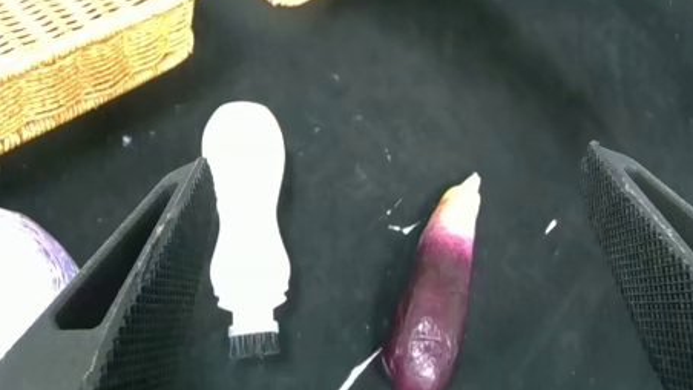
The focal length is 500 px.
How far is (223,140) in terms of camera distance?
29.8cm

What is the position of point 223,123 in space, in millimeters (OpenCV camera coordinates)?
(-75, -43, 302)

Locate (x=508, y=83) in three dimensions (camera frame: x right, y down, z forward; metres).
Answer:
(0.144, -0.099, 0.435)

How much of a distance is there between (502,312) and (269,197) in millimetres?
178

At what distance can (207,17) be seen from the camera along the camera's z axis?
35.4 cm

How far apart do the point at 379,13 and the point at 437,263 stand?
226 millimetres

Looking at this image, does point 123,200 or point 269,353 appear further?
point 123,200

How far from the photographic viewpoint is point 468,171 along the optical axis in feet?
1.242

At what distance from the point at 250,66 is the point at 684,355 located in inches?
12.39

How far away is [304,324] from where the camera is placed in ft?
0.945

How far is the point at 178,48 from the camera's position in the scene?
32.5 cm

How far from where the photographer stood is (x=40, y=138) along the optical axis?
28.4 cm

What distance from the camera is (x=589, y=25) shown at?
1.694 ft

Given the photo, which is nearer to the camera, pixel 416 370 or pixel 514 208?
pixel 416 370

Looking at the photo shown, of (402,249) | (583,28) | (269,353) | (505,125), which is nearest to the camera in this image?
(269,353)

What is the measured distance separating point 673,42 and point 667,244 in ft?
1.996

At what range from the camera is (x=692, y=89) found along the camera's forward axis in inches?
21.25

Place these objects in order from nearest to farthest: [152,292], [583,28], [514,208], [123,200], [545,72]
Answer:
[152,292], [123,200], [514,208], [545,72], [583,28]

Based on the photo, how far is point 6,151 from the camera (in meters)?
0.276

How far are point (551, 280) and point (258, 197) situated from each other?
0.226 m

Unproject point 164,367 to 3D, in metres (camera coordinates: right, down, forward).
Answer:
(-0.034, 0.032, 0.093)

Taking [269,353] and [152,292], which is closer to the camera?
[152,292]

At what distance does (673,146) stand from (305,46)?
1.254 feet
